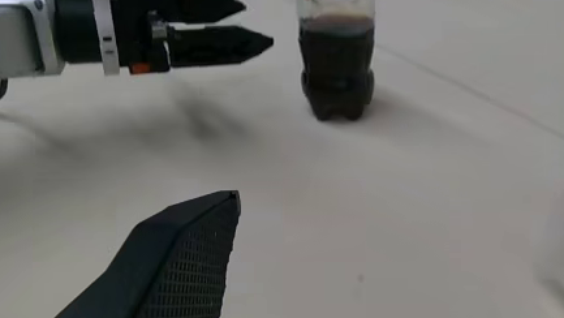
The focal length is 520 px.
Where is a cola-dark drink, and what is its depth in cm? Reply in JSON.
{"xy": [335, 41], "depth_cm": 38.2}
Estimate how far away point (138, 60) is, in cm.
35.3
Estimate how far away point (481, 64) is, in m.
0.500
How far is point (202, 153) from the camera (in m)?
0.369
